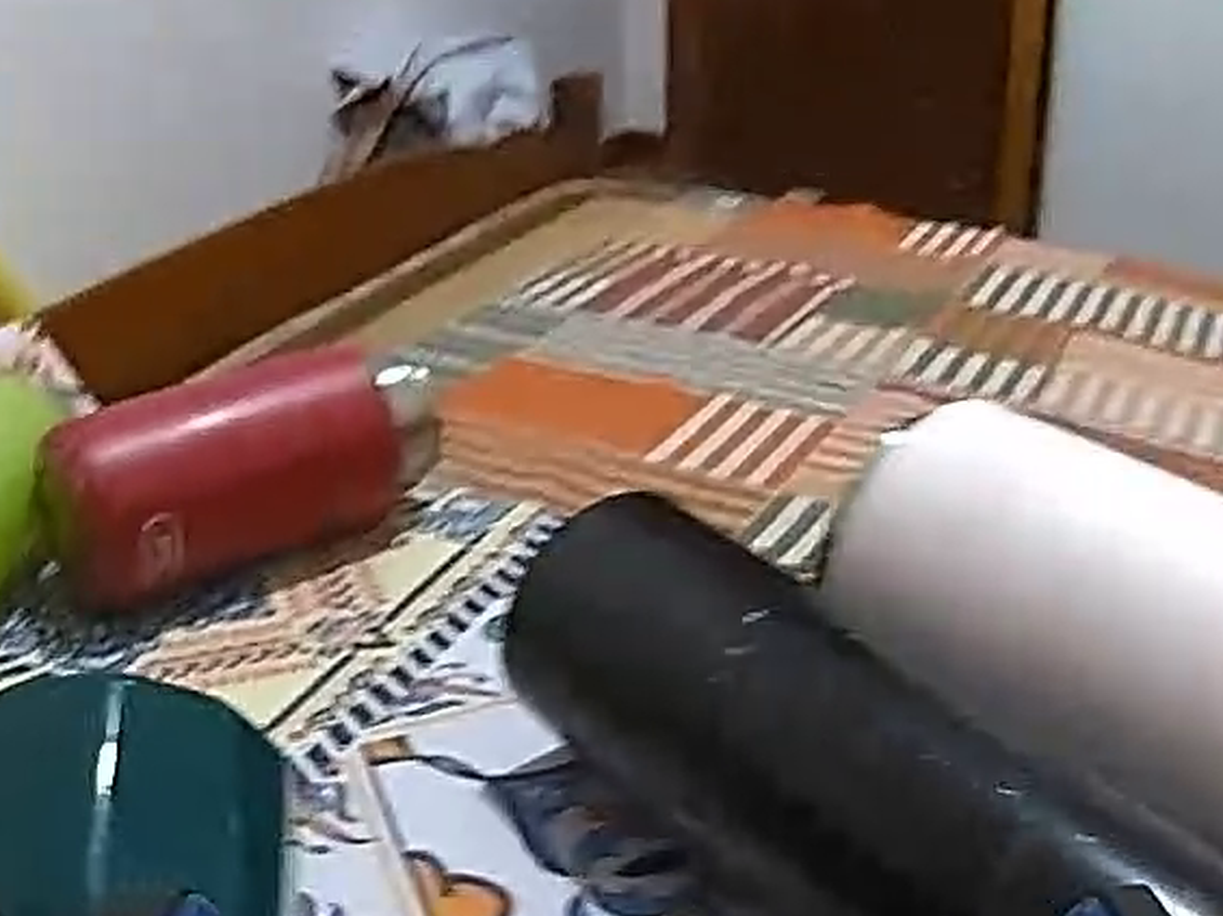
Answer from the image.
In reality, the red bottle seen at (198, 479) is 5.9 centimetres wide.
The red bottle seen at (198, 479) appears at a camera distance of 38.1 centimetres.
